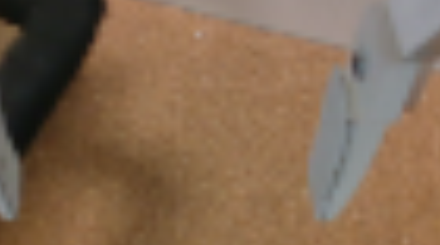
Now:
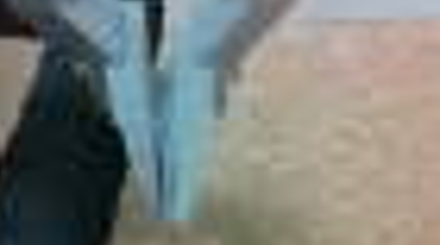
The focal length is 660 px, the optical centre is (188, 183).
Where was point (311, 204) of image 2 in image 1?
[119, 145]
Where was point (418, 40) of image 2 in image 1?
[251, 44]
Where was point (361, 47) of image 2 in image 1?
[210, 37]
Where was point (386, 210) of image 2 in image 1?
[166, 163]
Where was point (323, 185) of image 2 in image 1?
[134, 134]
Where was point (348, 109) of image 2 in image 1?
[177, 83]
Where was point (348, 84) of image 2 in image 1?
[187, 64]
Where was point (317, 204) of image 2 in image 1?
[123, 146]
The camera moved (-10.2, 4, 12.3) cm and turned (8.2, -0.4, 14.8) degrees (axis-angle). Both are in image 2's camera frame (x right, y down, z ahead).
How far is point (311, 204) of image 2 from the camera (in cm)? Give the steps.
Same point in image 1: (119, 145)
Lens distortion: small
Corrected for the turn = (119, 145) rotated by (-8.2, 0.4, -14.8) degrees = (128, 257)
Disparity in x = 128 - 311 = -183 px
Pixels from centre = 128 - 188 = -60 px
Depth = (focal length * move right - pixels from centre * move ahead) / disparity = (660 * (-10.2) - (-60) * 12.3) / (-183) = (-6732 - (-738)) / (-183) = -5994 / (-183) = 32.8 cm
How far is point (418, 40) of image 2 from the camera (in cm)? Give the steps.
Same point in image 1: (251, 44)
Lens distortion: small
Corrected for the turn = (251, 44) rotated by (-8.2, 0.4, -14.8) degrees = (229, 128)
Disparity in x = 229 - 418 = -189 px
Pixels from centre = 229 - 188 = 41 px
Depth = (focal length * move right - pixels from centre * move ahead) / disparity = (660 * (-10.2) - 41 * 12.3) / (-189) = (-6732 - 504.3) / (-189) = -7236.3 / (-189) = 38.3 cm
